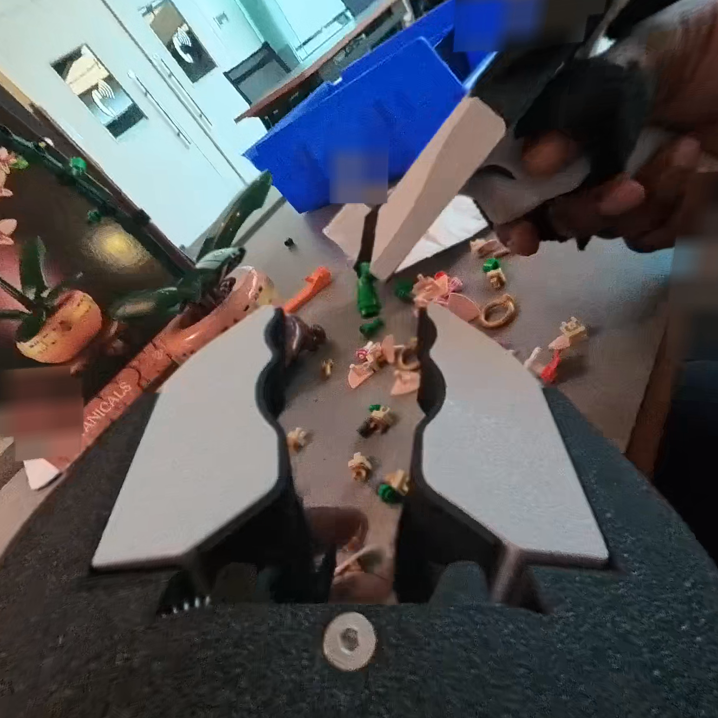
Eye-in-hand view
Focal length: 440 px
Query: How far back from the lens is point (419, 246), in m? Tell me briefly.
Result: From where the picture was taken, point (419, 246) is about 0.299 metres away.
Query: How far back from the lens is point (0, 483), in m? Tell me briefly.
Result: From where the picture was taken, point (0, 483) is about 0.498 metres away.
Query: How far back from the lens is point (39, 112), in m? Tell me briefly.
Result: From where the picture was taken, point (39, 112) is about 0.431 metres away.
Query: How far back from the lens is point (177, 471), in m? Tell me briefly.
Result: From where the picture was taken, point (177, 471) is about 0.076 metres away.
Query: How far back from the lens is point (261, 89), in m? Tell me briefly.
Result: From where the picture was taken, point (261, 89) is about 2.973 metres away.
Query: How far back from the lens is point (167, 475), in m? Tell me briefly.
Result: From where the picture was taken, point (167, 475) is about 0.075 metres away.
